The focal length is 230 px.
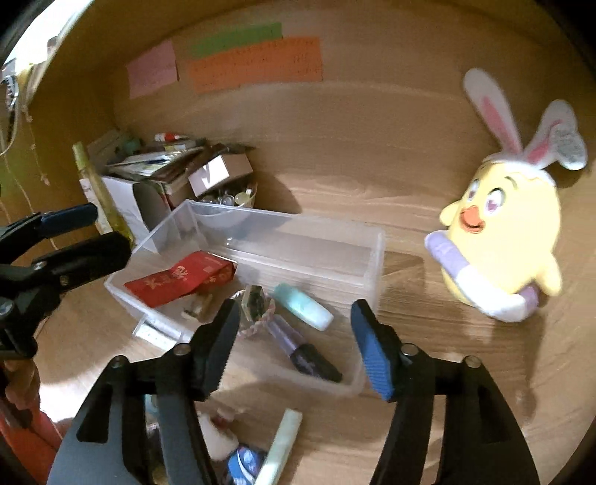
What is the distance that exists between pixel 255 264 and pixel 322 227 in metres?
0.11

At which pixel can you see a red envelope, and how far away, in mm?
(179, 280), 221 mm

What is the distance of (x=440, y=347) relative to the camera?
0.19 metres

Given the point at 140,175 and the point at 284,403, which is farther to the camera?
the point at 140,175

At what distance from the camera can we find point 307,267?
0.29 meters

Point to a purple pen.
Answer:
[304,351]

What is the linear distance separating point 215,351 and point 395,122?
0.984 ft

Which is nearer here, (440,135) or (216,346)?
(216,346)

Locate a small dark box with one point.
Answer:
[255,306]

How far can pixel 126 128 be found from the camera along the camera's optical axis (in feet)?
1.18

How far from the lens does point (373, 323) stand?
9.2 centimetres

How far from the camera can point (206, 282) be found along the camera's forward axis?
235 mm

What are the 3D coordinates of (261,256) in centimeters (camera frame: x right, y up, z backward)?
(-4.3, -1.2, -30.6)

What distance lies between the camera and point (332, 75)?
22.5cm

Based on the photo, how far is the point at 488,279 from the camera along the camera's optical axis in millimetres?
154

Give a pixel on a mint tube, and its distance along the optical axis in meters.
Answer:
(304,304), 0.227 meters

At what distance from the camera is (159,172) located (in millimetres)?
270

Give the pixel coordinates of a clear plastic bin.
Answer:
(298, 228)

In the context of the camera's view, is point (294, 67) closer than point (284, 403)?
No

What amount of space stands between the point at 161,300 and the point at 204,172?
195mm

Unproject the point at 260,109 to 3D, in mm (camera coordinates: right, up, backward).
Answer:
(-47, 197, -283)

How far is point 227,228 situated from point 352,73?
25.9 cm
